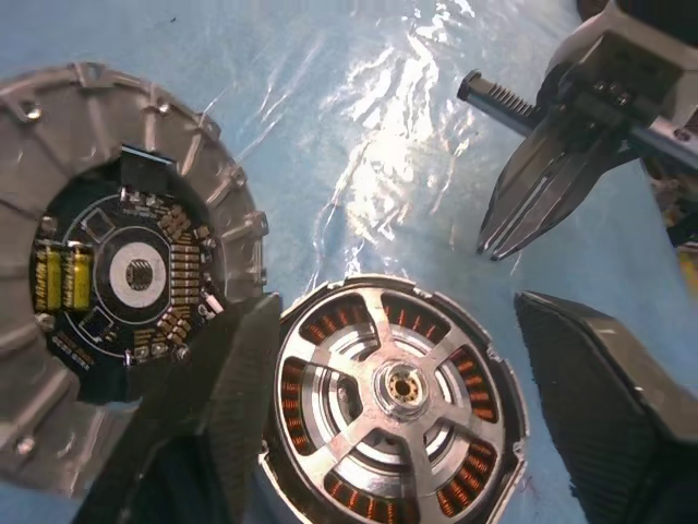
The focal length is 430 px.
**Question:** Looking at this photo, what's the depth of the spot at pixel (557, 424)?
1: 8.2 centimetres 2: 4.7 centimetres
**Answer:** 1

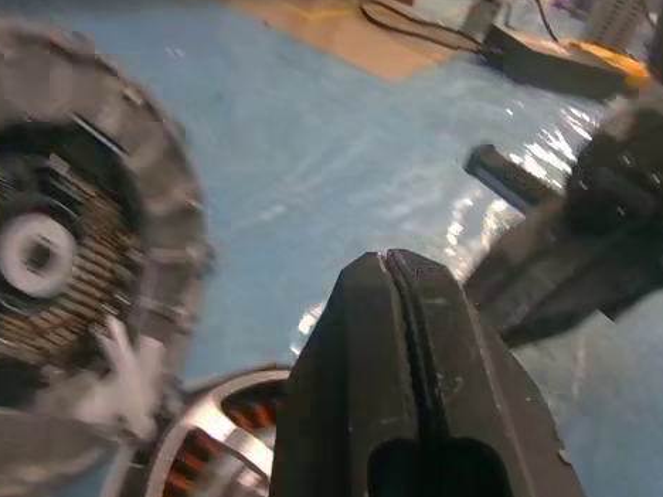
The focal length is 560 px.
**Question:** Looking at this photo, what's the depth of the spot at pixel (308, 247)?
1: 49.6 centimetres 2: 26.7 centimetres
**Answer:** 2

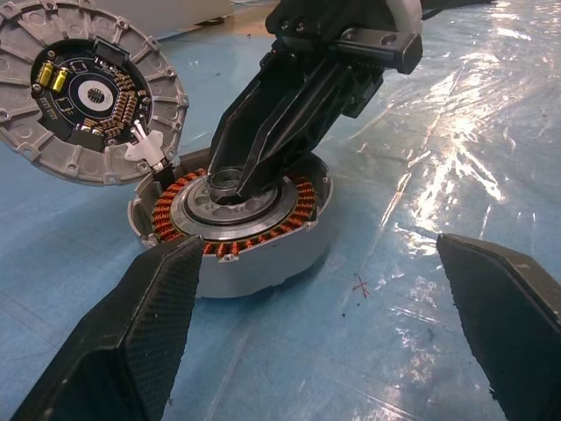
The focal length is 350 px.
**Question:** Looking at this photo, what's the depth of the spot at pixel (116, 259)?
1: 17.7 centimetres 2: 10.4 centimetres
**Answer:** 1

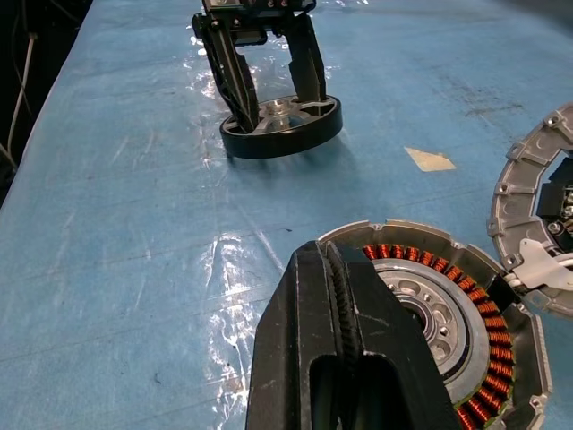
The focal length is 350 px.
**Question:** Looking at this photo, what's the depth of the spot at pixel (186, 208)?
1: 20.9 centimetres 2: 11.5 centimetres
**Answer:** 1

